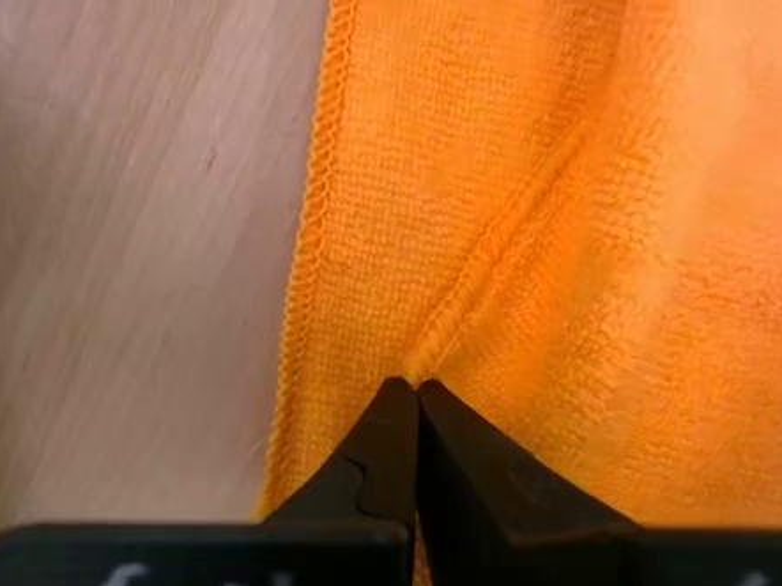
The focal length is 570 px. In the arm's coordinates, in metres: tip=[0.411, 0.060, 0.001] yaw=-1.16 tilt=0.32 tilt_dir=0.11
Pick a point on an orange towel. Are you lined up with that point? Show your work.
Orange towel: pixel (616, 227)
Spot straight below the gripper: (418, 416)
Offset right in the picture ≈ 0.035 m
Offset up in the picture ≈ 0.035 m
Picture right, in the arm's axes = (cos(yaw), sin(yaw)) = (cos(-1.16), sin(-1.16)) = (0.399, -0.917)
Picture up, in the arm's axes = (-sin(yaw), cos(yaw)) = (0.917, 0.399)
Move = offset right × picture right + offset up × picture up = 0.035 × (0.399, -0.917) + 0.035 × (0.917, 0.399) = (0.046, -0.018) m
Goal = tip + move = (0.411, 0.060) + (0.046, -0.018) = (0.457, 0.042) m
Distance to move = √(0.046² + (-0.018)²) = 0.049 m
Lined up (within 0.02 m)? 0.049 ≥ 0.02, so no
